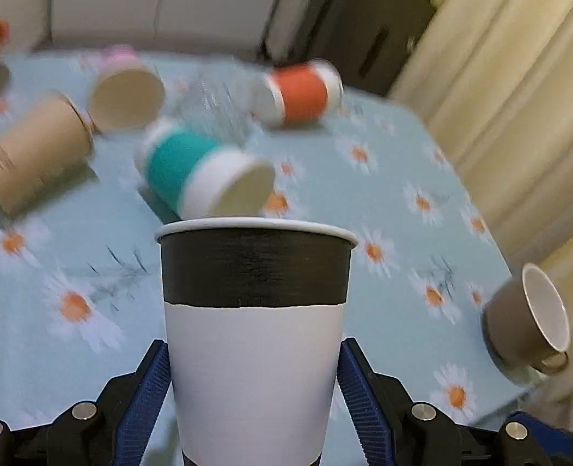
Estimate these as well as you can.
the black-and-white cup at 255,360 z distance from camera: 8.8 cm
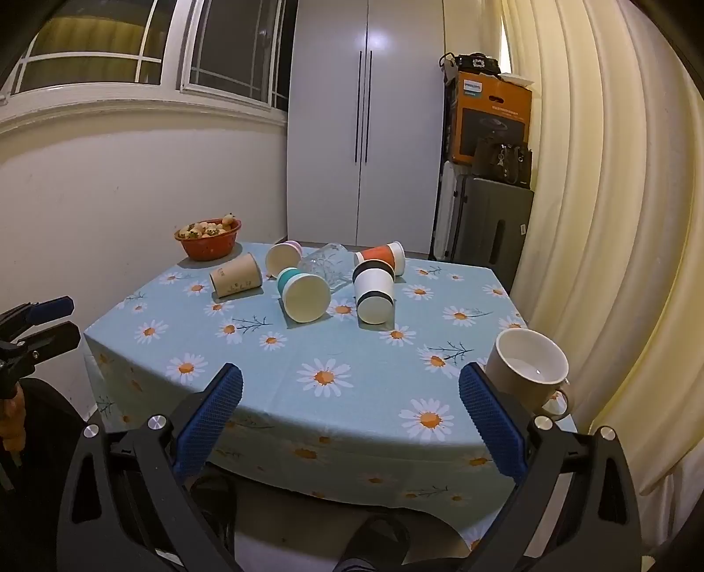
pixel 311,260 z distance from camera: 48.4 cm
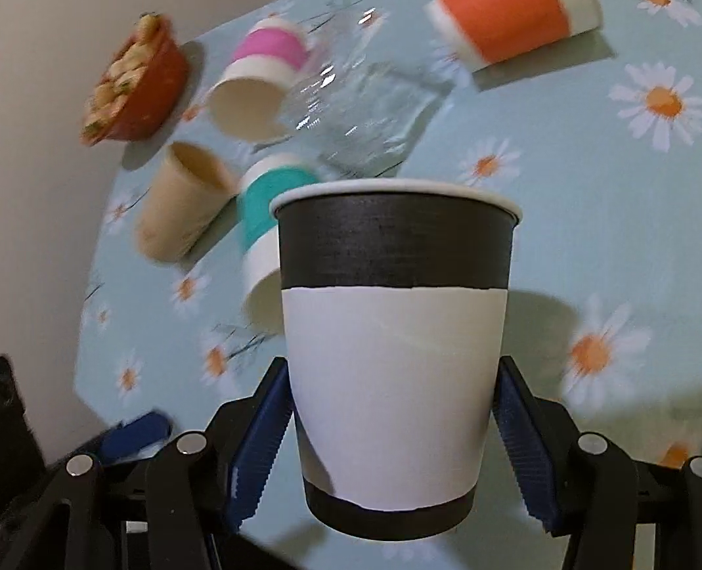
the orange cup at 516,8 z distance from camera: 16.5 cm
